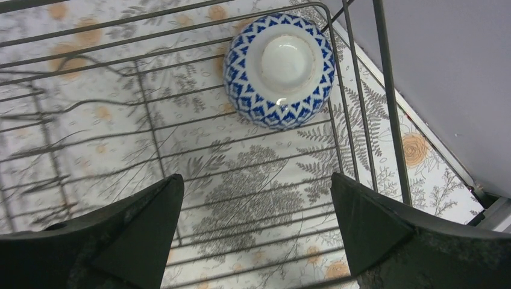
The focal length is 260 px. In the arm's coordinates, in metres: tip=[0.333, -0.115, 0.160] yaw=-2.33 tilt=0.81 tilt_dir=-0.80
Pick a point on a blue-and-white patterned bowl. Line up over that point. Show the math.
Blue-and-white patterned bowl: at (279, 63)
Going straight down, the gripper lands at: (252, 154)
Error right in the image ≈ 0.021 m
Error up in the image ≈ 0.084 m
Image right, in the arm's axes = (cos(yaw), sin(yaw)) = (cos(-2.33), sin(-2.33)) = (-0.688, -0.725)
Image up, in the arm's axes = (-sin(yaw), cos(yaw)) = (0.725, -0.688)
Move = error right × image right + error up × image up = 0.021 × (-0.688, -0.725) + 0.084 × (0.725, -0.688) = (0.046, -0.073) m
Goal = tip + move = (0.333, -0.115) + (0.046, -0.073) = (0.379, -0.188) m
Length of the move = √(0.046² + (-0.073)²) = 0.086 m
Lined up already (within 0.02 m)? 0.086 ≥ 0.02, so no
